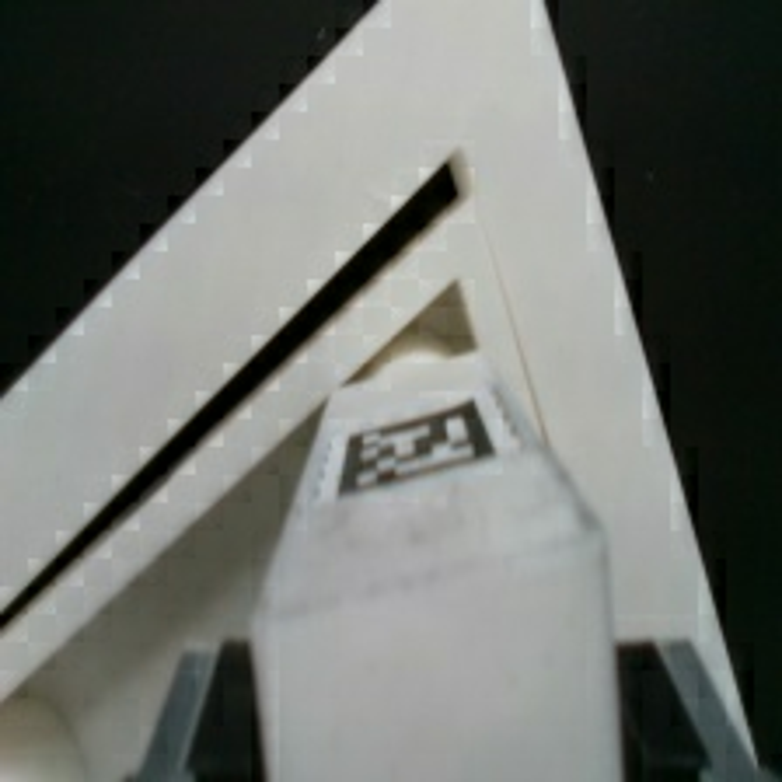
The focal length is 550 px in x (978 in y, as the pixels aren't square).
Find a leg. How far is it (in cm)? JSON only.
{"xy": [427, 577], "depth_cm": 4.9}
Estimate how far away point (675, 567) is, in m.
0.111
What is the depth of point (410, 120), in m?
0.105
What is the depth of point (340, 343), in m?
0.108
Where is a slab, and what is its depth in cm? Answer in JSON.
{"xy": [183, 347], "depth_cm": 10.9}
